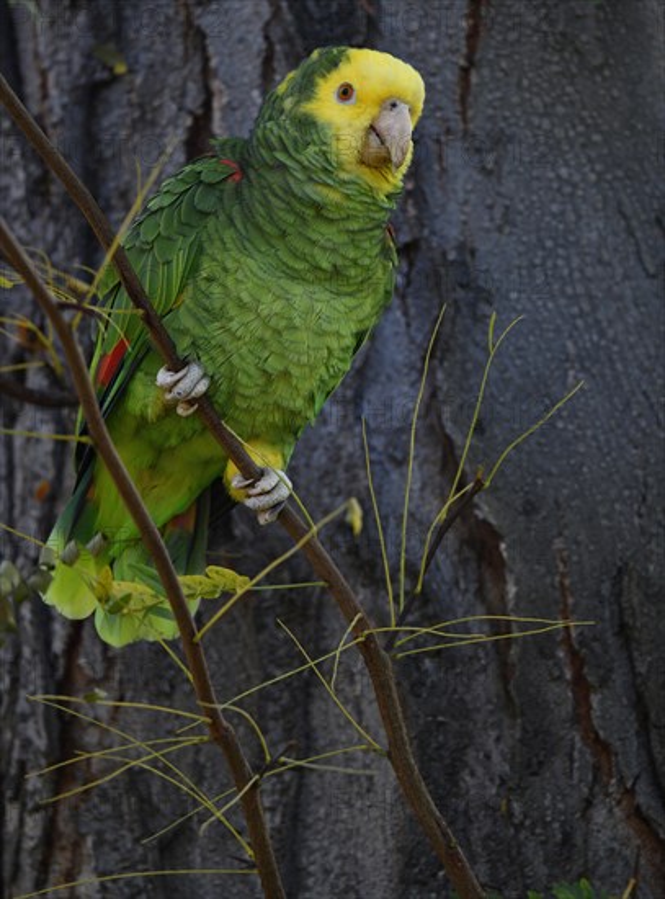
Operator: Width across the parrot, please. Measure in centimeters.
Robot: 13.8
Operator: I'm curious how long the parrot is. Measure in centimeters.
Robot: 34.0
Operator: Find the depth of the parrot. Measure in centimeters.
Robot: 85.1
